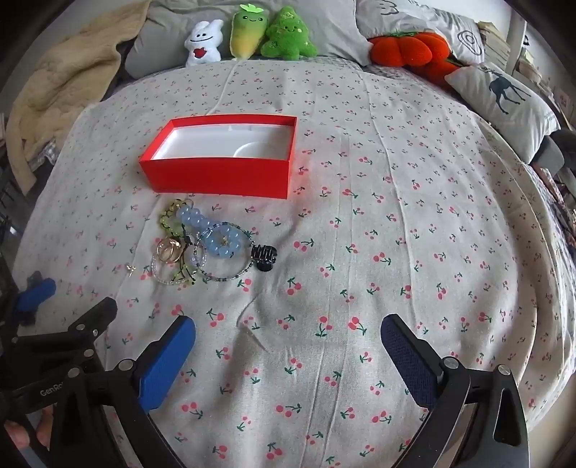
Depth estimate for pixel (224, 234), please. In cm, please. 21.8
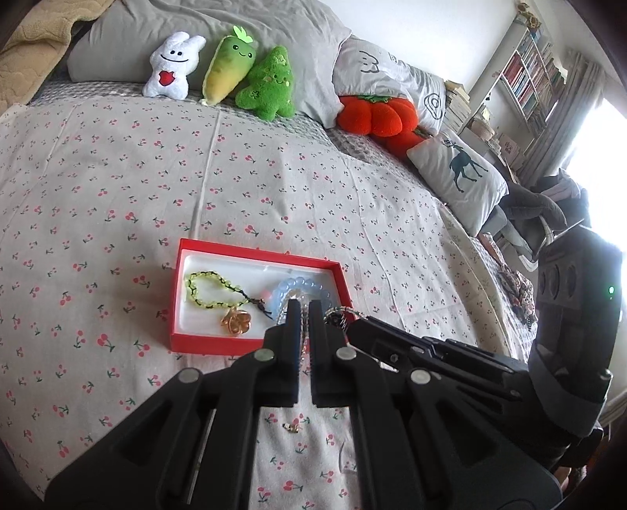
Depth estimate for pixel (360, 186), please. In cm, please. 50.7
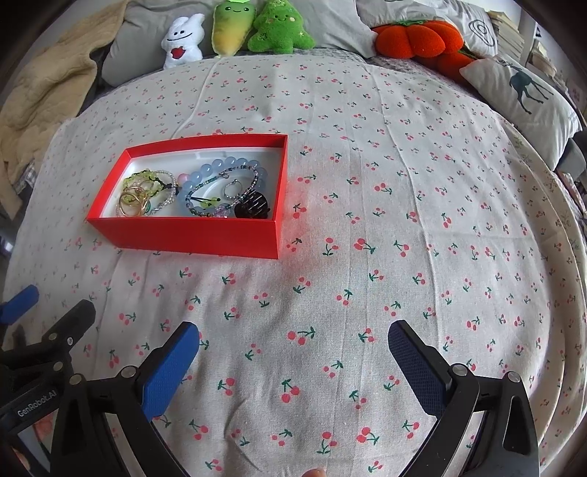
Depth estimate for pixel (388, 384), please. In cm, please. 13.7
